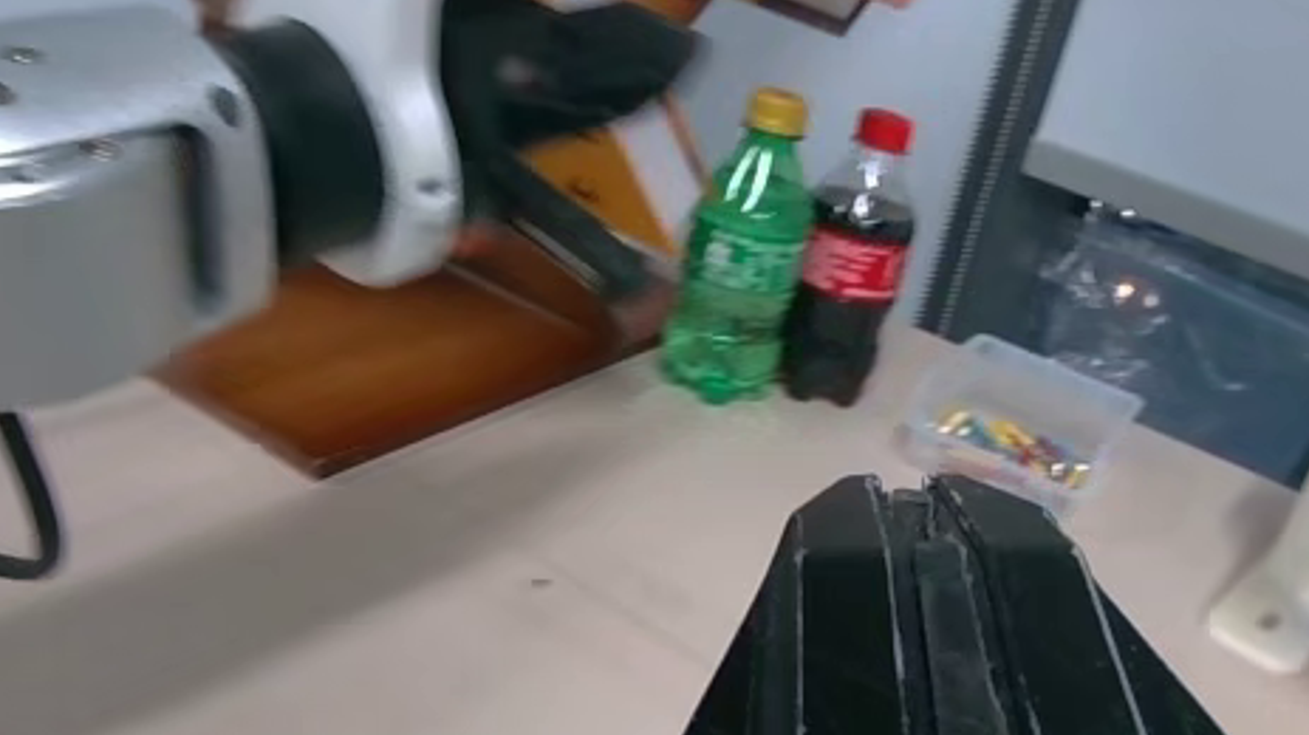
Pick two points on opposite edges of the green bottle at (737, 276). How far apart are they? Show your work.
True size: about 16.4 cm
Edges: (709, 403), (779, 88)
Apparent size = sqrt((779 - 709)^2 + (403 - 88)^2) = 323 px
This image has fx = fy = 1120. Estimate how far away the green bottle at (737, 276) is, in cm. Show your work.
Depth = focal length * true size / apparent size = 1120 * 16.4 / 323 = 56.9 cm
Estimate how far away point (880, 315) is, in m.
0.601
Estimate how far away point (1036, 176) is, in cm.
90.6
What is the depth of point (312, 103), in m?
0.226
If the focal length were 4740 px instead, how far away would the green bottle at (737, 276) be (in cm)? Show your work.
Depth = focal length * true size / apparent size = 4740 * 16.4 / 323 = 240.7 cm
